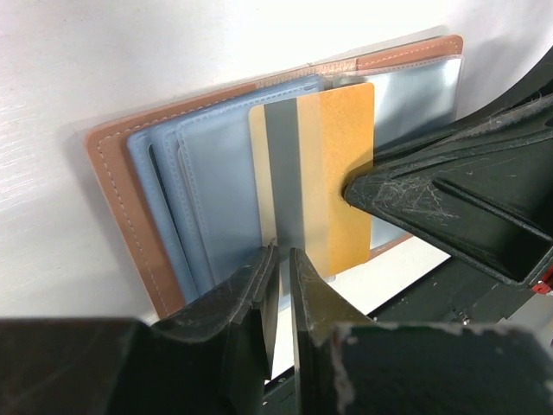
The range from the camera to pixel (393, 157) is 15.9 cm.
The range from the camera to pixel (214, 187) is 13.0 cm.
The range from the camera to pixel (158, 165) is 12.1 cm.
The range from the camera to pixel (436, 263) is 25.3 cm.
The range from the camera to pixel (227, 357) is 6.4 cm.
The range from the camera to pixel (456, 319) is 30.2 cm.
